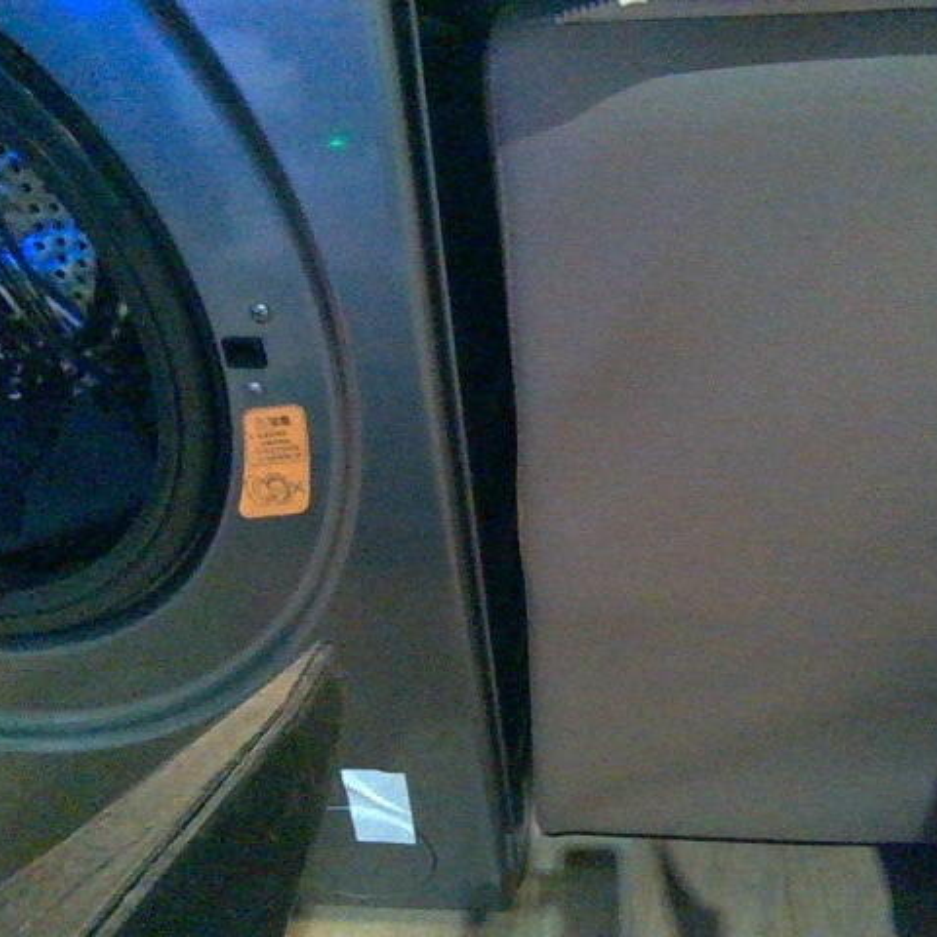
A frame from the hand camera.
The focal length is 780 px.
<question>Is the gripper going to be short of the orange sticker near (274, 479) even after moving 560 millimeters in the direction it points?</question>
<answer>no</answer>
<question>How much further along its pointing direction must the tool tip go to reach the level of the washing machine near (213, 469) (mm)? Use a full sentence.</question>
<answer>Measured along the approach axis, the fingertips are short of the washing machine near (213, 469) by 240 millimeters.</answer>
<question>left or right of the gripper, the orange sticker near (274, 479)? Use a full sentence.</question>
<answer>Relative to the end effector, the orange sticker near (274, 479) falls on the left.</answer>
